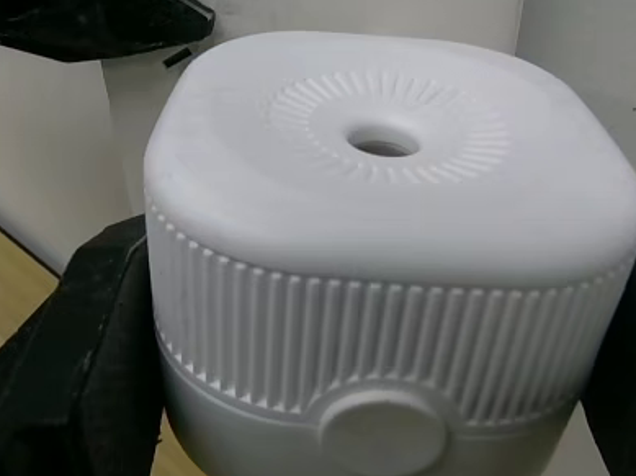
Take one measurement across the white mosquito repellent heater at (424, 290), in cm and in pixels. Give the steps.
True size ≈ 5.1 cm
Endpoints: (152, 290), (625, 290)
Size in pixels = 625 - 152 = 473 px
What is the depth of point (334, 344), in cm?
6.2
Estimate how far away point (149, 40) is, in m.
0.13
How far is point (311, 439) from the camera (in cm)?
6.8
